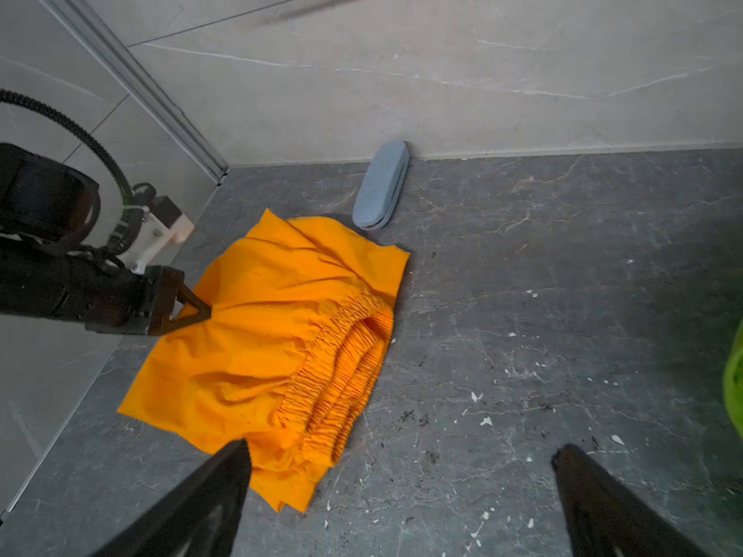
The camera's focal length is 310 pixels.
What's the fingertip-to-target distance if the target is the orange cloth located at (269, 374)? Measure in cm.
Looks like 31.9cm.
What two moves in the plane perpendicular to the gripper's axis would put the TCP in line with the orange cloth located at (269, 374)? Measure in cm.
Shift 15.3cm to the left and 17.2cm down.
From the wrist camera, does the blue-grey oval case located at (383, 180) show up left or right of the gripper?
I'd say left.
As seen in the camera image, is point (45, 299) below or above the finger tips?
In the camera image, point (45, 299) is above the finger tips.
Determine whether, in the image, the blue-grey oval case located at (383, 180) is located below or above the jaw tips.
The blue-grey oval case located at (383, 180) appears above the jaw tips in the image.
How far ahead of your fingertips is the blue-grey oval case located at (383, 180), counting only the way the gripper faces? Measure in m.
About 0.422m.
